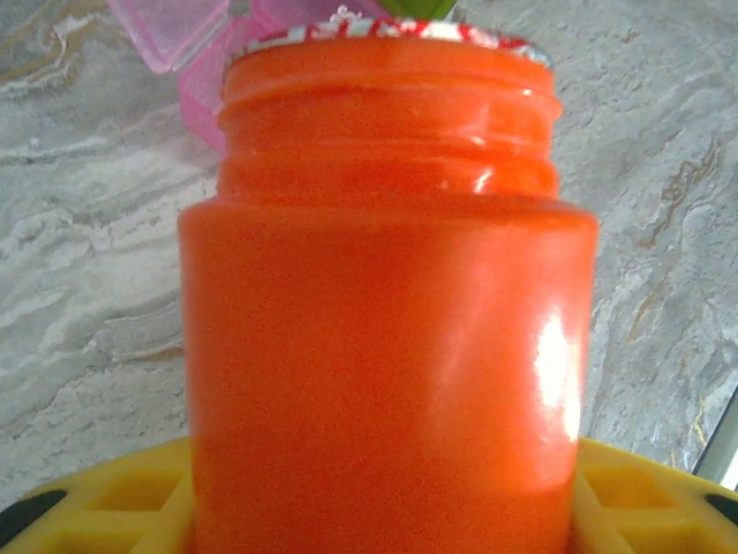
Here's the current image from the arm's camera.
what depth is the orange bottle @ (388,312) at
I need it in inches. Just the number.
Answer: 1.8
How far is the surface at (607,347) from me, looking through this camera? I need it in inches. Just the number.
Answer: 6.8
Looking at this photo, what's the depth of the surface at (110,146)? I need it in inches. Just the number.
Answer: 4.5
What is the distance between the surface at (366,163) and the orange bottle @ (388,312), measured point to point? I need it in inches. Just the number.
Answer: 0.6
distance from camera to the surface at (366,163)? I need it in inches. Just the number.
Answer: 1.9
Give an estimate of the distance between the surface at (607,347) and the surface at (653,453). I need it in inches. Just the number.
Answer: 1.9
